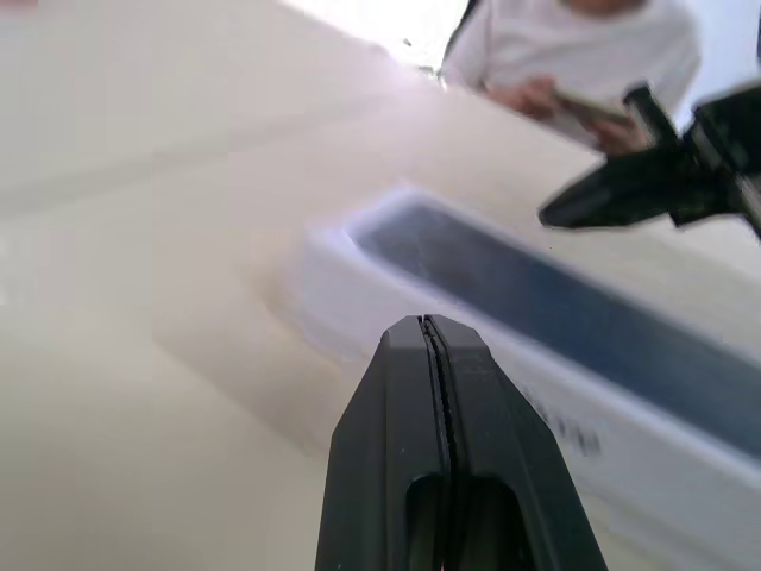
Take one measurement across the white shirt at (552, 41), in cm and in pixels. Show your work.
Real span ≈ 45.4 cm
Edges: (461, 31), (700, 59)
Apparent span = √((700 − 461)² + (59 − 31)²) = 241 px
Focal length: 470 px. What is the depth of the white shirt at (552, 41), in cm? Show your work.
Depth = focal length × real span / apparent span = 470 × 45.4 / 241 = 88.5 cm
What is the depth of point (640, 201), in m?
0.201
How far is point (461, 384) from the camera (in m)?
0.069
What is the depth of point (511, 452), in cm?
6.0
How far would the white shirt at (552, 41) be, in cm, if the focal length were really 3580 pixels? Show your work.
Depth = focal length × real span / apparent span = 3580 × 45.4 / 241 = 674.4 cm
